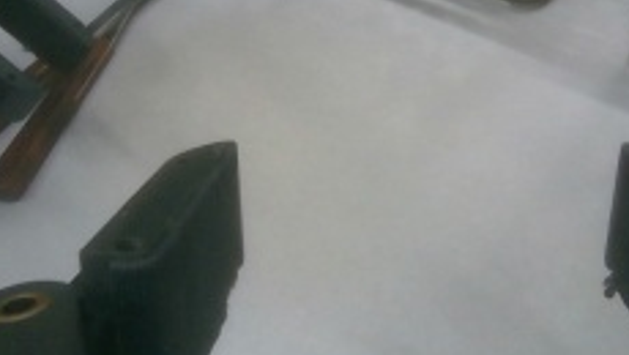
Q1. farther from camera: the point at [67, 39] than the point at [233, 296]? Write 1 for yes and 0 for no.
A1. 1

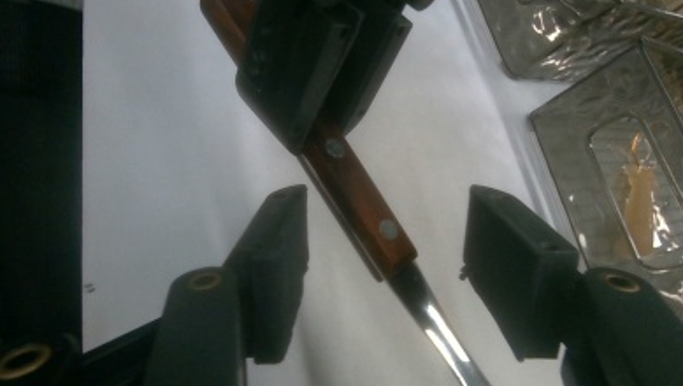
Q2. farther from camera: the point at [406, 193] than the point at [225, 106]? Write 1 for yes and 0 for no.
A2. 1

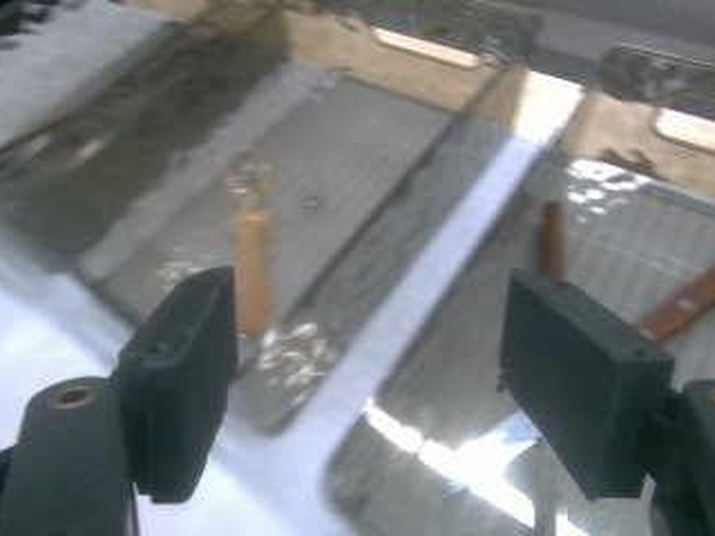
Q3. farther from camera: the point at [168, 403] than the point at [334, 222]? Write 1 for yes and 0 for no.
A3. 0

